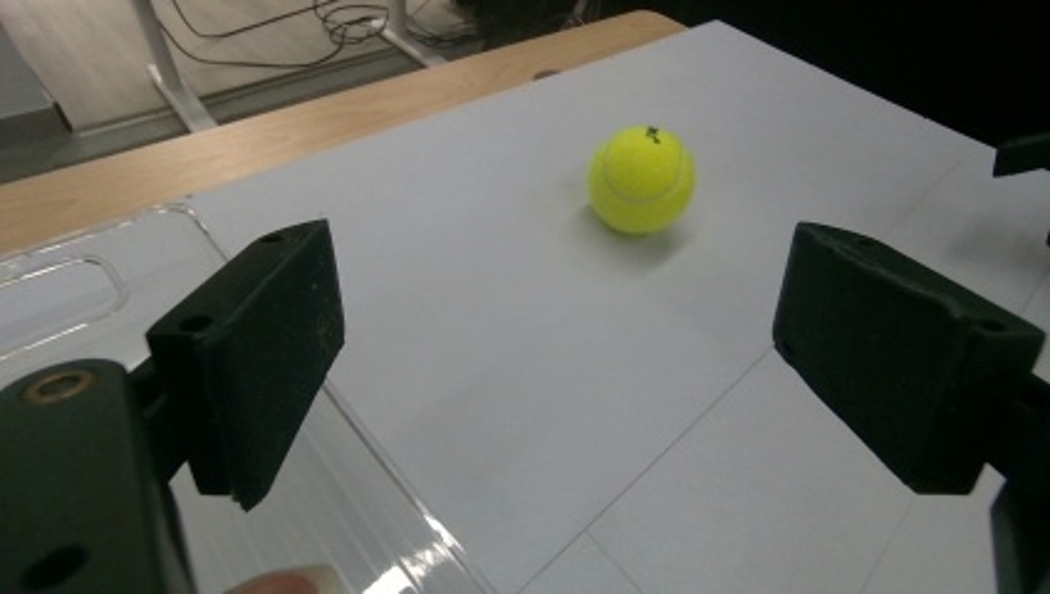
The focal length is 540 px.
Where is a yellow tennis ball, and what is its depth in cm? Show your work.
Location: (642, 169)
Opposite edges: (642, 127), (642, 233)
Apparent size = 233 - 127 = 106 px
Physical size ≈ 6.3 cm
Depth = focal length * physical size / apparent size = 540 * 6.3 / 106 = 32.1 cm
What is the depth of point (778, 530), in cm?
23.3
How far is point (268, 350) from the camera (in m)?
0.076
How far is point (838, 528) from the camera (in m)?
0.237
